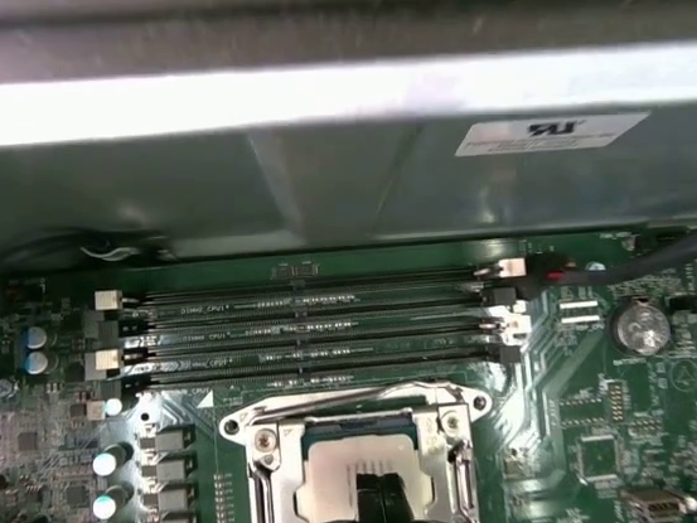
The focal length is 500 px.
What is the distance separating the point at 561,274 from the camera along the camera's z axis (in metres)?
0.168

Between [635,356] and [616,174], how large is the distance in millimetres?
102

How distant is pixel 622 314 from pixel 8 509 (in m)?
0.241

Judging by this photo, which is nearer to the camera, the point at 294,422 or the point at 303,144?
the point at 303,144

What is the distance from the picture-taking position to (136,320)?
0.597ft

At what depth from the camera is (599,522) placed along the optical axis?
0.605 feet

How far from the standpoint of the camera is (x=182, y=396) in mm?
185

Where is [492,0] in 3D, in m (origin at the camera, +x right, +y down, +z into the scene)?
(0.013, -0.024, 0.046)

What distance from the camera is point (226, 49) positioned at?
4.5 centimetres

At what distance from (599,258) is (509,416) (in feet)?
0.238

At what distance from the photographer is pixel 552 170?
4.54 inches

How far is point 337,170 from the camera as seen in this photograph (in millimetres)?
104

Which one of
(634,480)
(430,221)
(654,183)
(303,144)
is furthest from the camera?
(634,480)

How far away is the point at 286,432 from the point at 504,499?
0.087 meters

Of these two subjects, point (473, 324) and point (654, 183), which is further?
point (473, 324)

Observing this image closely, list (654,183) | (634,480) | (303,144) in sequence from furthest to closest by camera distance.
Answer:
1. (634,480)
2. (654,183)
3. (303,144)

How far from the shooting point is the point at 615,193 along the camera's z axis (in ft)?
0.474

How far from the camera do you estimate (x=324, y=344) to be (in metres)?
0.187

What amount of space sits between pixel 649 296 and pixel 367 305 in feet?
0.369

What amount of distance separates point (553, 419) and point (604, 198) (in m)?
0.089

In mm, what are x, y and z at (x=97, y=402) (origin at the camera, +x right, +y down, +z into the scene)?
(-92, 52, 181)

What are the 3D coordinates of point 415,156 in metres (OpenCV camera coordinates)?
(0.013, -0.020, 0.097)
